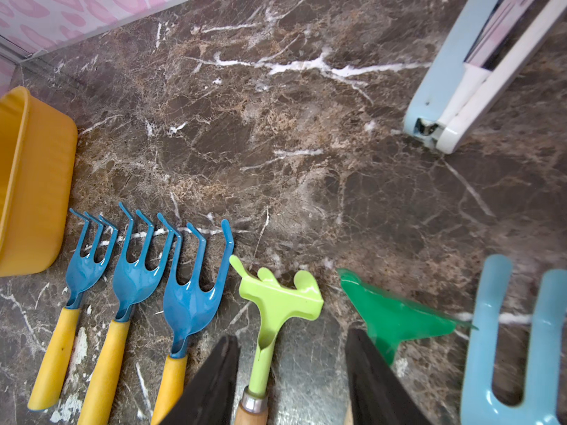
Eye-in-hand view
**Question:** Compare the depth of the light blue stapler located at (462, 92) and the spot at pixel (23, 330); which is closer to the camera?
**Answer:** The light blue stapler located at (462, 92).

**Question:** Using depth, how far is the light blue stapler located at (462, 92) from the spot at pixel (23, 330), in centimeters?
**Answer:** About 56.2 cm.

**Question:** For the spot at pixel (87, 208) and the spot at pixel (402, 38), which is farther from the camera?
**Answer:** The spot at pixel (87, 208).

**Question:** How far into the scene is the spot at pixel (192, 213), counting from the camera, in centimeters?
**Answer:** About 25.0 cm.

**Question:** what is distance between the spot at pixel (118, 216) and the spot at pixel (429, 408)
Measure in centimeters.
**Answer:** About 35.0 cm.

**Question:** What's the z-distance of the spot at pixel (118, 216) from the camera, in centimeters?
**Answer:** About 29.9 cm.

